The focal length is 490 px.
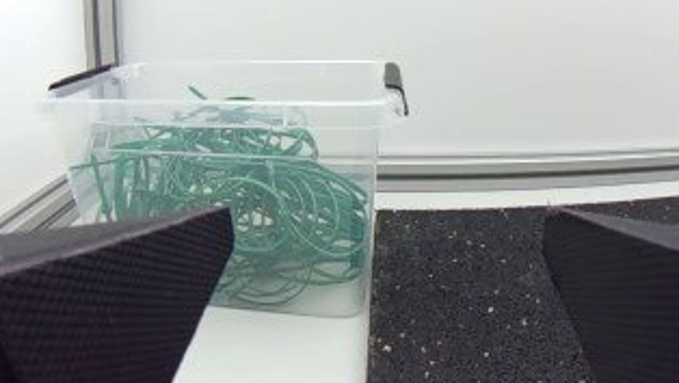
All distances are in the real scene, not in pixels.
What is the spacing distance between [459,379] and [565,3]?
0.488 m

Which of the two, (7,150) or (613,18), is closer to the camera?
(7,150)

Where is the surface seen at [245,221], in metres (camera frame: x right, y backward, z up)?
(-0.067, -0.348, -0.023)

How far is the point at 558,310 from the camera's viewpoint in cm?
34.5

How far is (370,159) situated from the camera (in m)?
0.313

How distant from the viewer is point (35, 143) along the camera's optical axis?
498 millimetres

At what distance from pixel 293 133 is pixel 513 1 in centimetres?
40.3

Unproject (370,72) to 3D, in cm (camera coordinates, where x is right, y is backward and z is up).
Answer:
(2.9, -45.5, 11.3)

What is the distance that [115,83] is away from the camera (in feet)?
1.468

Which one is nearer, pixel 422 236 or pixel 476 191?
pixel 422 236

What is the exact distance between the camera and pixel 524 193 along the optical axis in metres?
0.581

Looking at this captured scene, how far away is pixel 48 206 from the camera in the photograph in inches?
18.83

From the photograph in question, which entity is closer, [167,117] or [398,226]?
[167,117]

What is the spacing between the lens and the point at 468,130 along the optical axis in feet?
2.054

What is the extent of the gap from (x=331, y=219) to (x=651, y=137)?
1.744 ft

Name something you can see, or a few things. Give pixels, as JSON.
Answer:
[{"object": "bin", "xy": [148, 91]}]

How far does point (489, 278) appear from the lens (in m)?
0.399

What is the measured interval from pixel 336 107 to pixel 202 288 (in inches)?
8.19
